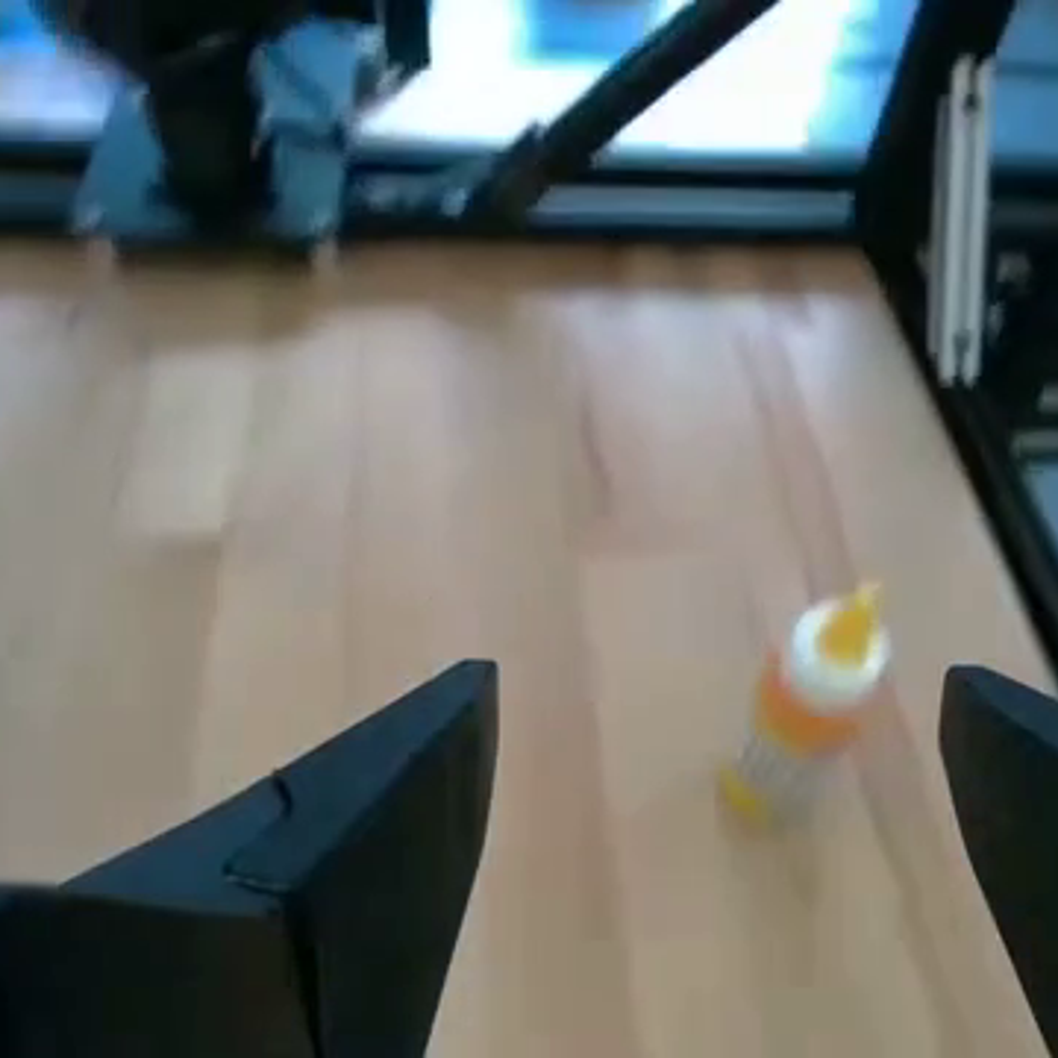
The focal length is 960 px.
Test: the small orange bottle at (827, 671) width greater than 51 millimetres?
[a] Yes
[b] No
b
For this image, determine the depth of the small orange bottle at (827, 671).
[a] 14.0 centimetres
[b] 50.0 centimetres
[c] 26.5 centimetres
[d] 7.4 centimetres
c
